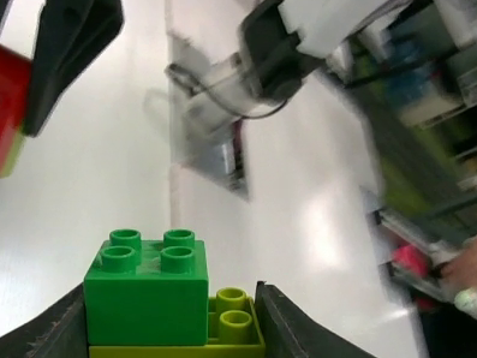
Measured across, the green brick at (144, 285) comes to 3cm.
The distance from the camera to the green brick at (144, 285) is 12cm.
